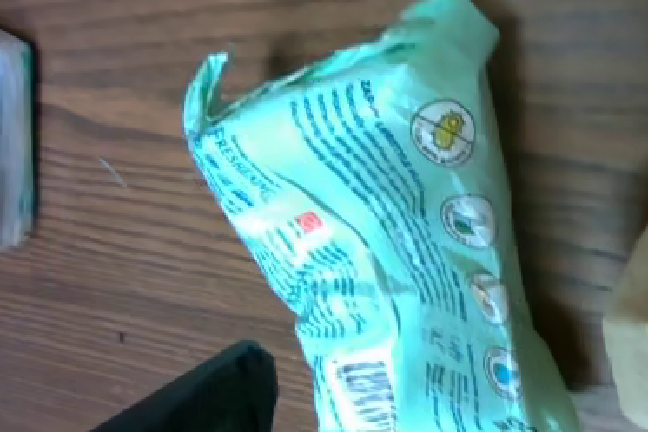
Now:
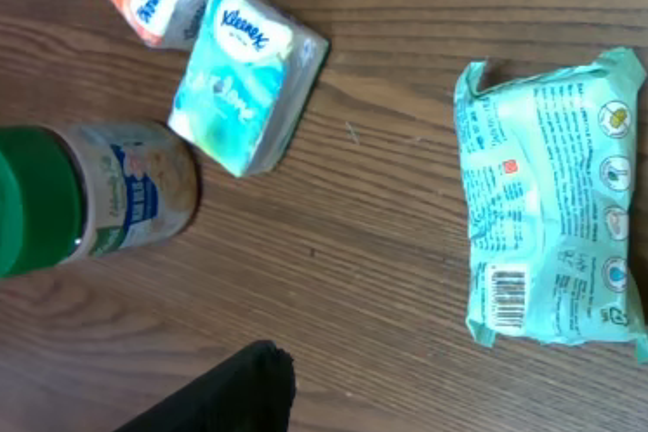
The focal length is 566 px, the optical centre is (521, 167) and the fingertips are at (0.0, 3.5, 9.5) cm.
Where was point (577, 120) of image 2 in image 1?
[380, 144]
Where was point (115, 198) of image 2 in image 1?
out of view
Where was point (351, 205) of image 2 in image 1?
[146, 272]
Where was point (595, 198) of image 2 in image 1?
[449, 258]
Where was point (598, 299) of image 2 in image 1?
[486, 406]
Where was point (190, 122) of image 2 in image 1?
out of view
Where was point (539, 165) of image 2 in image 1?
[351, 215]
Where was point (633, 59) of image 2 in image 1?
[466, 10]
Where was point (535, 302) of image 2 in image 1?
[407, 401]
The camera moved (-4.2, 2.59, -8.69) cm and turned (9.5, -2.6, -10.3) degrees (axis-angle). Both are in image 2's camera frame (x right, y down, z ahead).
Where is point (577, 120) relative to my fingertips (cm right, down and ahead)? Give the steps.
Match in image 1: (380, 144)
Lens distortion: small
Corrected for the turn = (380, 144) rotated by (-9.5, 2.6, 10.3) degrees = (404, 215)
Disparity in x = 404 − 577 = -173 px
Pixels from centre = 404 − 521 = -117 px
Depth = (focal length × move right − pixels from centre × move ahead) ÷ disparity = (566 × (-4.2) − (-117) × (-8.69)) ÷ (-173) = (-2377.2 − 1016.73) ÷ (-173) = -3393.93 ÷ (-173) = 19.6 cm
Right of the camera = (x − centre x) × depth ÷ focal length = (577 − 521) × 19.6 ÷ 566 = 1.9 cm
Down from the camera = (y − centre y) × depth ÷ focal length = (120 − 167) × 19.6 ÷ 566 = -1.6 cm
From the fingertips = (right, down, depth) − fingertips = (1.9, -1.6, 19.6) − (0.0, 3.5, 9.5) = (1.9, -5.1, 10.1) cm
Between the fingers? no
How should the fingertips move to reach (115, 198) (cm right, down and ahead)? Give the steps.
Match in image 1: out of view, so can't triangulate
Depth ≈ 26.1 cm
Right of the camera ≈ -19.0 cm
Down from the camera ≈ 1.4 cm
From the fingertips = (right, down, depth) − fingertips = (-19.0, 1.4, 26.1) − (0.0, 3.5, 9.5) = (-19.0, -2.1, 16.6) cm
Between the fingers? no
